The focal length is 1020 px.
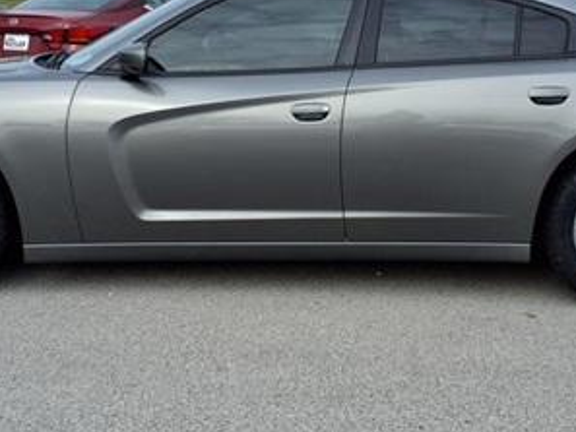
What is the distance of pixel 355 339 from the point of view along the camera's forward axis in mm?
4295

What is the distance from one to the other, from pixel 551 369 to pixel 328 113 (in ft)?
4.77

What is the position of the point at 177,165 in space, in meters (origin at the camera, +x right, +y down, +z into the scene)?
(-0.50, -0.23, 4.59)

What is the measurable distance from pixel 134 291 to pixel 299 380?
1.30 meters

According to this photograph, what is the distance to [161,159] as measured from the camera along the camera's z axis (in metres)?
4.59

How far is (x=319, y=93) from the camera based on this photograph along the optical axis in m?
4.55

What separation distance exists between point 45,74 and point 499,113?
6.97 feet

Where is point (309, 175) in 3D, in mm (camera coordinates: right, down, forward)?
(97, -184, 4576)

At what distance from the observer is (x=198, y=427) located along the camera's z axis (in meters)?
3.53

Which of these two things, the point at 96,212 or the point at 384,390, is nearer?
the point at 384,390

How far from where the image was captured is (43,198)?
15.4ft

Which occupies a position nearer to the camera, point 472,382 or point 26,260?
point 472,382

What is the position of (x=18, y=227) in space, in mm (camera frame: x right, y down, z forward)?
(-1264, 50, 4844)

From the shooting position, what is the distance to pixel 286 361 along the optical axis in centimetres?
408

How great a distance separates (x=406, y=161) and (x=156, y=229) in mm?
1179

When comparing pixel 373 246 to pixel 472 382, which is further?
pixel 373 246

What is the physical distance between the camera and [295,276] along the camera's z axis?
5.14 m

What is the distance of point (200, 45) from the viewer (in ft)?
15.5

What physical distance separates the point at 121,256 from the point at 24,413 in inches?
48.8

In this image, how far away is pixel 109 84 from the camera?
15.3 feet

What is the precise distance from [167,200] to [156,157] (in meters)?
0.20
